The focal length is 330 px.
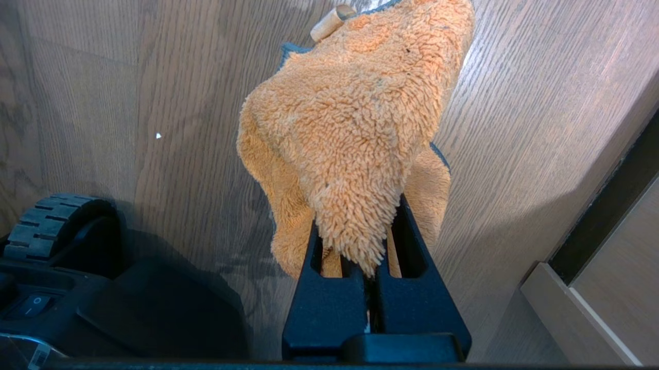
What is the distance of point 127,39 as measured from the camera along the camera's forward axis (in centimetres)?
38.5

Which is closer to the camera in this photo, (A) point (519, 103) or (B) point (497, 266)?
(A) point (519, 103)

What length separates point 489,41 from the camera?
35.4 centimetres

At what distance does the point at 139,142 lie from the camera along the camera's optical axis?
44.4cm

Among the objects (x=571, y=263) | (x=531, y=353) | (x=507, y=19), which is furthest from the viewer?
(x=531, y=353)

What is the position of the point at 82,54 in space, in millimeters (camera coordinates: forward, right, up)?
(399, -302, 162)

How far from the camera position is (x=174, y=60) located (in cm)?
39.0

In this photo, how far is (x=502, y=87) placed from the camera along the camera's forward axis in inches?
14.72

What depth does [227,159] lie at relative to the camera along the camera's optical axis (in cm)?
44.2

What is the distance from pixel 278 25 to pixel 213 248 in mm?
336

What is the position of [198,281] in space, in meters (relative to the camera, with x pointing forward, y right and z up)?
(0.542, -0.217, -0.155)

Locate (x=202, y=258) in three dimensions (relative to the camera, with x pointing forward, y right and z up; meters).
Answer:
(0.522, -0.203, -0.112)

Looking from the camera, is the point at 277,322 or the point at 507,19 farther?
the point at 277,322

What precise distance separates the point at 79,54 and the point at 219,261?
1.089 feet

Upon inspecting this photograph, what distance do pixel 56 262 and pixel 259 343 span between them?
35.2 centimetres

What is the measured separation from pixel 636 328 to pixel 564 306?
7.7 centimetres

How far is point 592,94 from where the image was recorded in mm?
372

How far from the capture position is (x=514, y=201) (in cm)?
43.7

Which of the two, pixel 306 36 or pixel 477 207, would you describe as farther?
pixel 477 207

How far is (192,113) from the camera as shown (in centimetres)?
41.8

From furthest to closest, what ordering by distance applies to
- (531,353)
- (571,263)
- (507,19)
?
1. (531,353)
2. (571,263)
3. (507,19)

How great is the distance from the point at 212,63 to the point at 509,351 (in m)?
0.643

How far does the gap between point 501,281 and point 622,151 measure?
0.232 m
